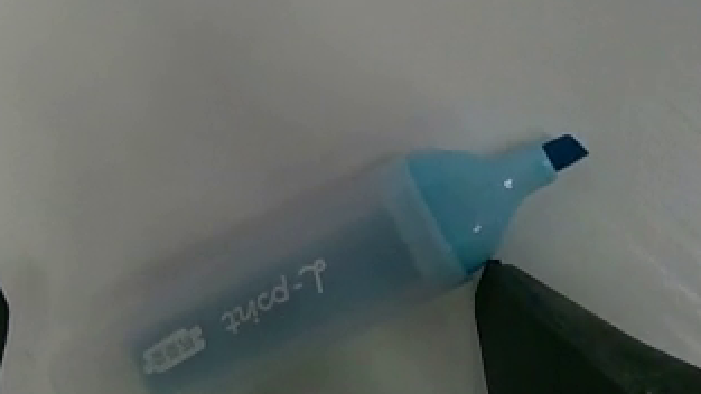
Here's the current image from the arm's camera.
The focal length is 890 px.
From end to end, how long is the blue highlighter at (393, 236)? Tell me briefly.
=> Roughly 11cm.
How far away does the blue highlighter at (393, 236) sit from the point where this was shot? Tell me briefly.
=> 15cm.
